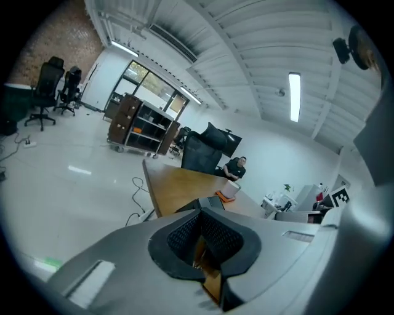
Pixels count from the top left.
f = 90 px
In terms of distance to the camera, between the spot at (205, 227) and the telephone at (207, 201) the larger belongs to the telephone at (207, 201).
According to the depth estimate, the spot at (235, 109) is 10.2 feet from the camera.
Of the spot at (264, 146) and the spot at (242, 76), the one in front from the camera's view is the spot at (242, 76).
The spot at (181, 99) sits 12.4 feet from the camera.
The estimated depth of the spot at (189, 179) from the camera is 1.7 feet.
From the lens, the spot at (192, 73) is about 7.5 feet away.
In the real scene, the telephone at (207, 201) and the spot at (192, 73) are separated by 11.2 feet, point to point.
